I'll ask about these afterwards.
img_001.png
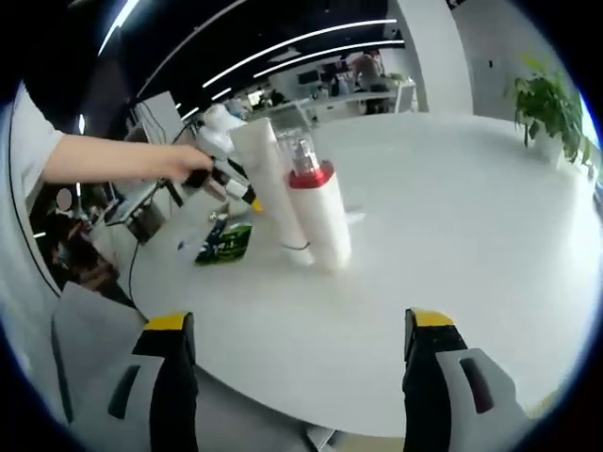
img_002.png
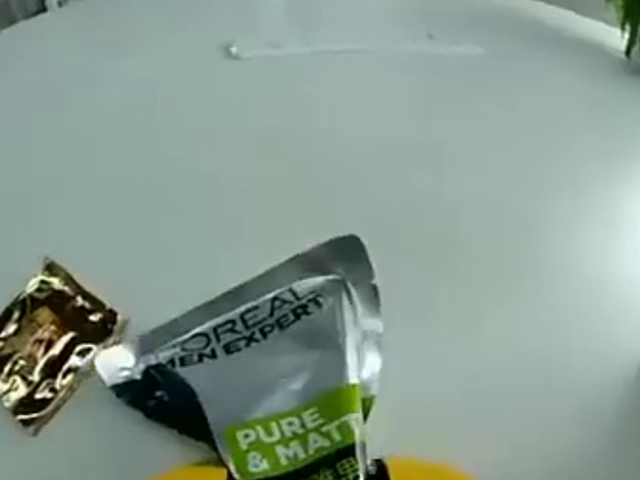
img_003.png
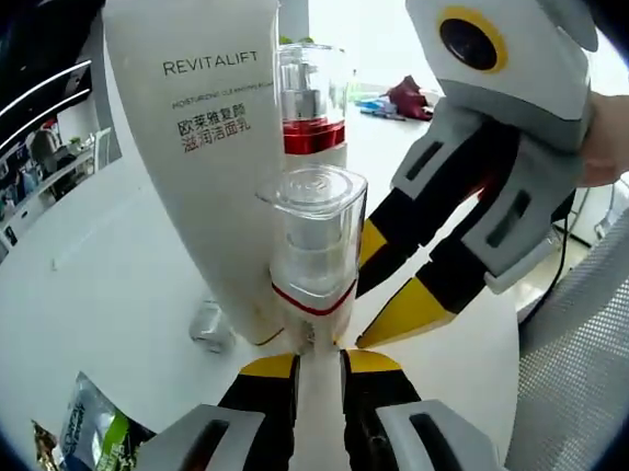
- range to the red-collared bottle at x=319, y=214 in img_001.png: 0.189 m
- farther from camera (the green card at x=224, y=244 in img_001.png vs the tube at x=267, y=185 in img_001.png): The green card
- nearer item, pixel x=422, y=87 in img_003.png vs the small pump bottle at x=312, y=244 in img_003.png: The small pump bottle at x=312, y=244 in img_003.png
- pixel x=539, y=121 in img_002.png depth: 0.309 m
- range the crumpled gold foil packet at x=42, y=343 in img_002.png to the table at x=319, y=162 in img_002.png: 0.172 m
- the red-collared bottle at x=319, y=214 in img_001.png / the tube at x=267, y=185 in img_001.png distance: 0.061 m
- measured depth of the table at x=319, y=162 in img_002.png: 0.230 m
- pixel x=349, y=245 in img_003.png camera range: 0.069 m
